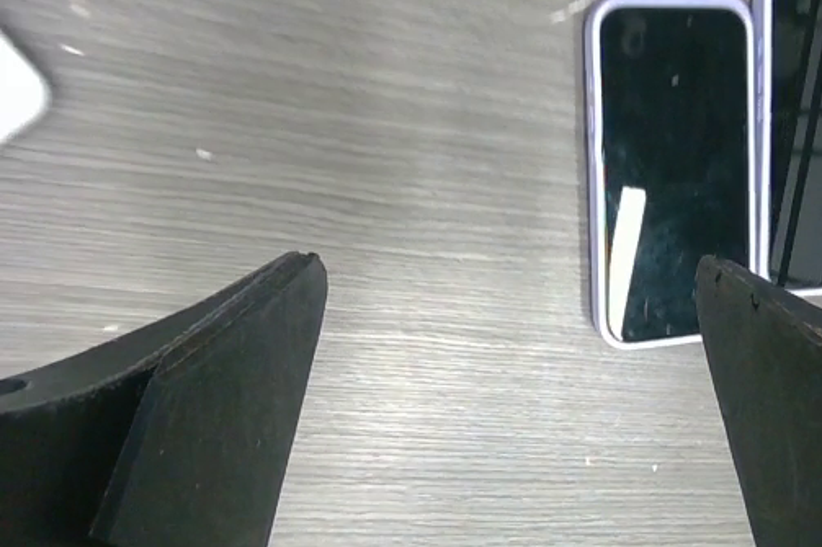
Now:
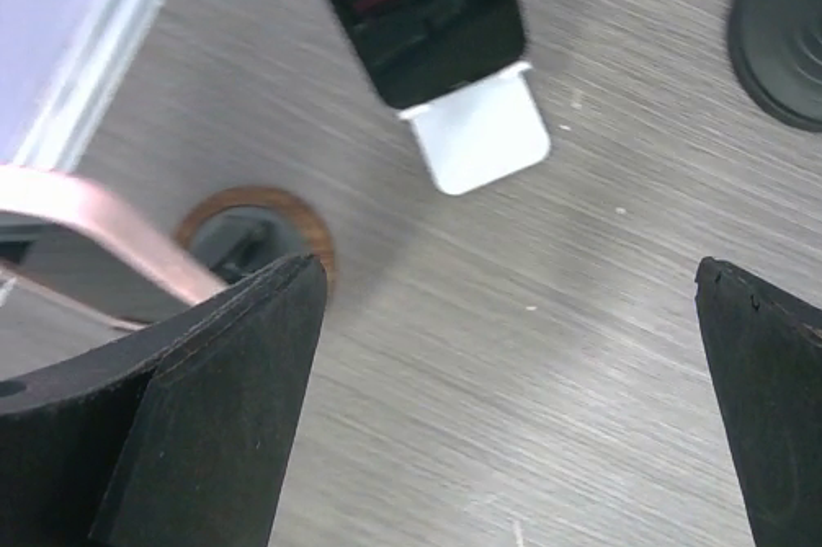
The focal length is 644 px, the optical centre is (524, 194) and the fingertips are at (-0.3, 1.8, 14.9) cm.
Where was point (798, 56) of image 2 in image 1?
out of view
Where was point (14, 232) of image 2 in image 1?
out of view
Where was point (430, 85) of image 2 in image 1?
out of view
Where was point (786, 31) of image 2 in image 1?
out of view
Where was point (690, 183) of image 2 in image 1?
[295, 89]
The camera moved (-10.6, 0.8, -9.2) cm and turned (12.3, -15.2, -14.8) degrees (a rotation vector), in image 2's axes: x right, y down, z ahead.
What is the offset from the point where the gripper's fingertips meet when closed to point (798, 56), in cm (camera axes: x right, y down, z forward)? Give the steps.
In image 1: out of view, so can't triangulate
Depth ≈ 34.6 cm
Right of the camera = (x - centre x) * depth / focal length = (798 - 524) * 34.6 / 644 = 14.7 cm
Down from the camera = (y - centre y) * depth / focal length = (56 - 194) * 34.6 / 644 = -7.4 cm
Offset = (right, down, depth) - fingertips = (14.7, -7.4, 34.6) - (-0.3, 1.8, 14.9) = (15.0, -9.2, 19.7) cm
Between the fingers? no
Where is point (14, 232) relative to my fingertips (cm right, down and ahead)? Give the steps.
In image 1: out of view, so can't triangulate
Depth ≈ 17.4 cm
Right of the camera ≈ -14.0 cm
Down from the camera ≈ 1.0 cm
Offset = (right, down, depth) - fingertips = (-14.0, 1.0, 17.4) - (-0.3, 1.8, 14.9) = (-13.7, -0.8, 2.5) cm
Between the fingers? no
